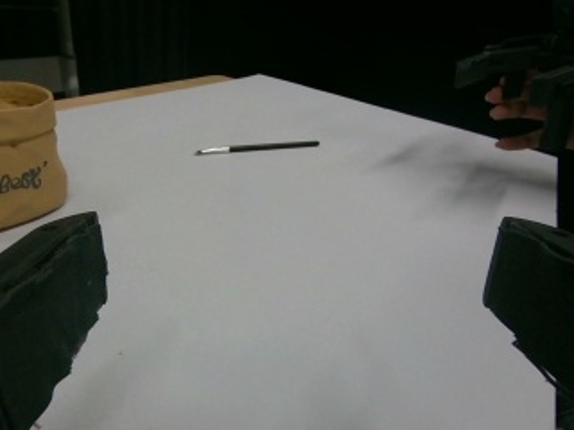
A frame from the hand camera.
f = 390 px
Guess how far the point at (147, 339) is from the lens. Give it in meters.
Its depth is about 0.187 meters.
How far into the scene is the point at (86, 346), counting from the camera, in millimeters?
177 millimeters or so.
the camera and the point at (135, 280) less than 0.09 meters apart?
No.
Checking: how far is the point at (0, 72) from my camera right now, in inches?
The camera is 54.9 inches from the point at (0, 72).
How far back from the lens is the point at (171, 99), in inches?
21.0 inches or so.
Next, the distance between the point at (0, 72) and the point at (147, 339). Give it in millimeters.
Close to 1694 millimeters.
